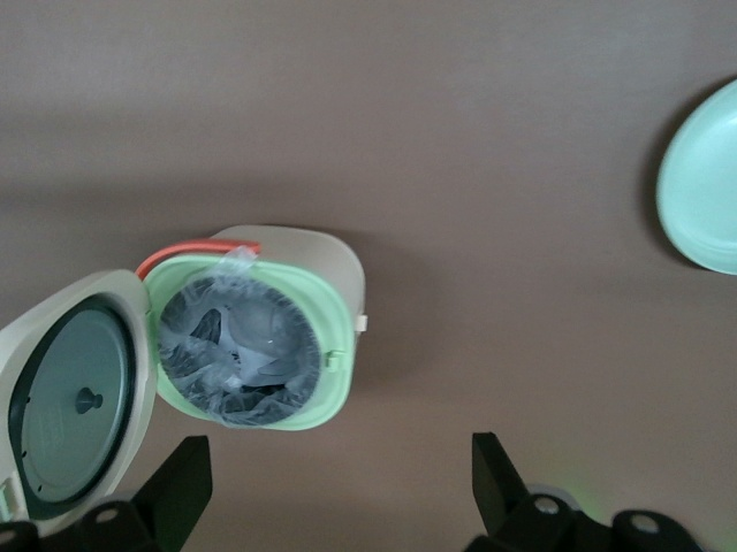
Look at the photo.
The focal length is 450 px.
Input: How should I move, left or right, to get my gripper in line with the cooker at pixel (334, 270)?
Output: left
Input: How far ahead, along the approach direction, is the cooker at pixel (334, 270) from the gripper fingers? Use centimeters. Leave out the unit.
Output: 24.8
Input: Determine, in the wrist camera frame, whether the TCP must shift up or down to point straight at the cooker at pixel (334, 270).
Output: up
